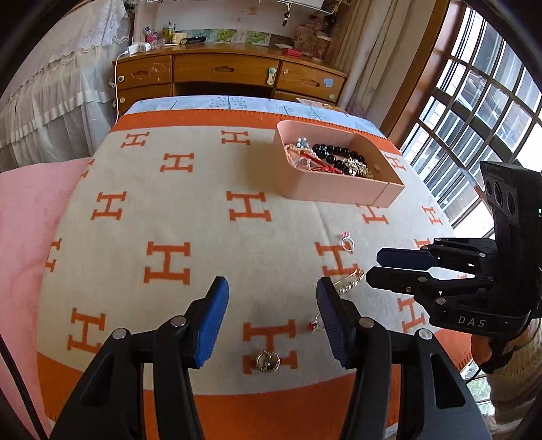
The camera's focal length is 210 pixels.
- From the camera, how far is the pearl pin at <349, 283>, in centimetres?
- It's about 20.0 centimeters away.
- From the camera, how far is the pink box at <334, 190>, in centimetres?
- It's about 24.6 centimeters away.
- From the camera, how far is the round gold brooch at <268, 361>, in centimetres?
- It's about 14.5 centimeters away.
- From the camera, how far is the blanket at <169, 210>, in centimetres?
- It's about 21.0 centimeters away.
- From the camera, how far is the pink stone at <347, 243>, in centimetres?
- It's about 23.2 centimeters away.
